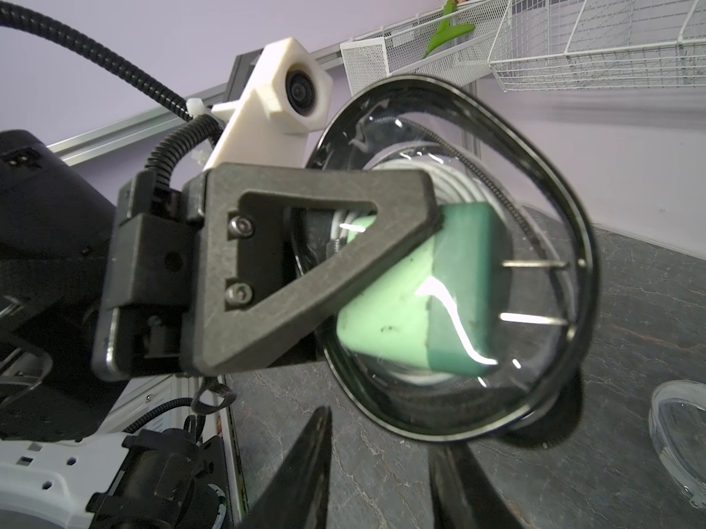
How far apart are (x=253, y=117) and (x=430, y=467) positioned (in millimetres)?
134

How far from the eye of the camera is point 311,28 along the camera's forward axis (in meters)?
0.500

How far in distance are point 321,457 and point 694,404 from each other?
0.446 metres

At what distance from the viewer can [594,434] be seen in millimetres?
311

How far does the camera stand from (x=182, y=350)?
95 millimetres

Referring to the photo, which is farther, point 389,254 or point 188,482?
point 188,482

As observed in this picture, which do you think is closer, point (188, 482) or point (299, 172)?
point (299, 172)

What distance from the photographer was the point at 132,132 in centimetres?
44.2

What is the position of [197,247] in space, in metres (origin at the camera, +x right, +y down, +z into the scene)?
(-0.048, -0.005, 0.098)

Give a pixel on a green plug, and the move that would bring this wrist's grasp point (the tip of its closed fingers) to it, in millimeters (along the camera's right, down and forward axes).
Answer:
[424,298], offset (10, -40, -20)

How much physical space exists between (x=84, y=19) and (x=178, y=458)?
0.509 m

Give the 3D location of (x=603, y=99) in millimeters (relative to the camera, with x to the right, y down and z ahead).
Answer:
(423, -260, 458)

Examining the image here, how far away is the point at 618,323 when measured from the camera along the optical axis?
1.269 feet

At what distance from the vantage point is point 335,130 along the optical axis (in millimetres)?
99

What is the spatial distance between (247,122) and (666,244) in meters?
0.662

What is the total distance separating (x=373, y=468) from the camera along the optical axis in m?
0.367

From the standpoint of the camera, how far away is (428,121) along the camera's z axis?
0.083 meters
